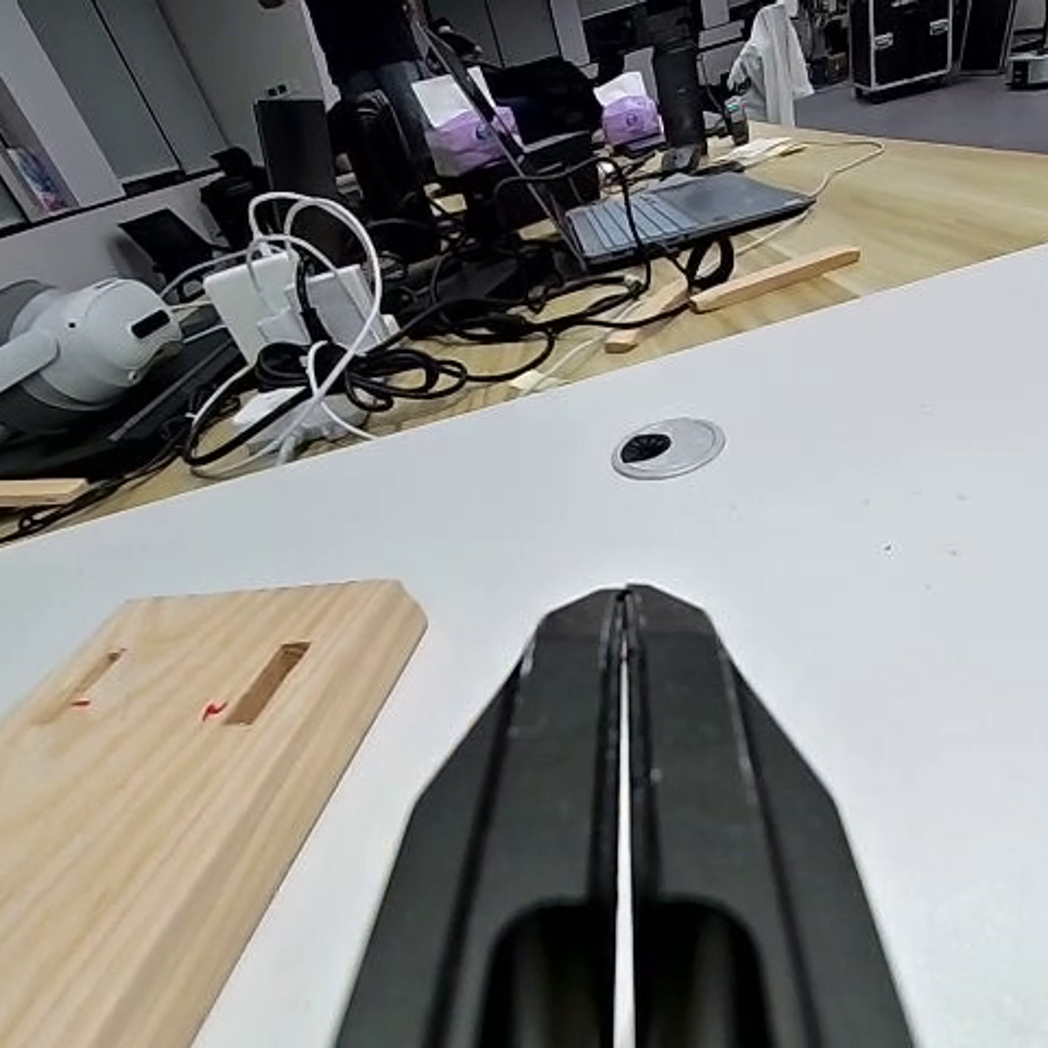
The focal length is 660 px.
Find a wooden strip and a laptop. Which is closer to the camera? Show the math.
Wooden strip: at (806, 267), depth ≈ 50.1 cm
Laptop: at (691, 208), depth ≈ 73.9 cm
Comparison: 50.1 < 73.9
Answer: wooden strip
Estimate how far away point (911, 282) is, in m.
0.45
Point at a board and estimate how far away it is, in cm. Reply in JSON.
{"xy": [116, 835], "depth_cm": 18.0}
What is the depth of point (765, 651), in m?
0.21
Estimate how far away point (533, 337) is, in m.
0.55
